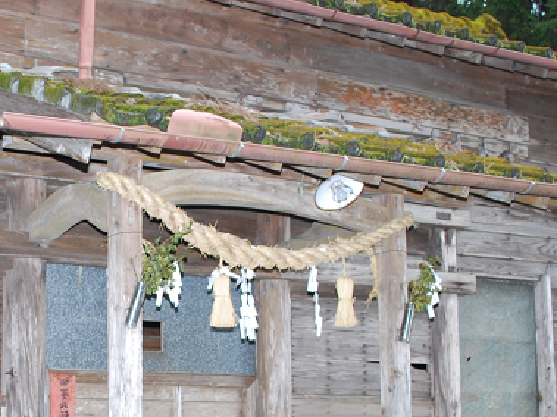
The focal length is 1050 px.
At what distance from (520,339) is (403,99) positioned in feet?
8.65

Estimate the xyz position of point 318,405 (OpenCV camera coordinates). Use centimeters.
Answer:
(34, 174, 927)

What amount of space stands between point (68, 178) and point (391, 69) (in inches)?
143

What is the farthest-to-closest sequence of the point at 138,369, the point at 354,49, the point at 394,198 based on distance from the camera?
the point at 354,49 → the point at 394,198 → the point at 138,369

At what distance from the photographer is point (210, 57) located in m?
9.20

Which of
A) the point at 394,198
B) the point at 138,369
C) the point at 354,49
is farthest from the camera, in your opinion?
the point at 354,49

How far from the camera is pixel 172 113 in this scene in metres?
6.17

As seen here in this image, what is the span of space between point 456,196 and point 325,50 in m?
2.84

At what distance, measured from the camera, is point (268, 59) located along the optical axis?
31.4 feet

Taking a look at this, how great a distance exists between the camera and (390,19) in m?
9.85

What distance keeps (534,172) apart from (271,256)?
2213 mm

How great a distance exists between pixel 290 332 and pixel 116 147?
3401 mm

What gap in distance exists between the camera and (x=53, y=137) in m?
6.01

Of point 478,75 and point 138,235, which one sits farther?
point 478,75

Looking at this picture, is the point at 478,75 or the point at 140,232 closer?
the point at 140,232

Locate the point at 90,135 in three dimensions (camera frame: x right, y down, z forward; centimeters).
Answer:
(-106, -41, 588)

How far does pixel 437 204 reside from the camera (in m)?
9.15

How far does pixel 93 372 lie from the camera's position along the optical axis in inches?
315

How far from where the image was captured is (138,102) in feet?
20.9

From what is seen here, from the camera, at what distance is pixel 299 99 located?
9.71 metres

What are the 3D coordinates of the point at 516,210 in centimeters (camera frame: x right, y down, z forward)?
(223, 4, 1055)

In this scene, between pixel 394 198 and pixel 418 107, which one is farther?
pixel 418 107

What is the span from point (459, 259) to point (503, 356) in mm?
1092
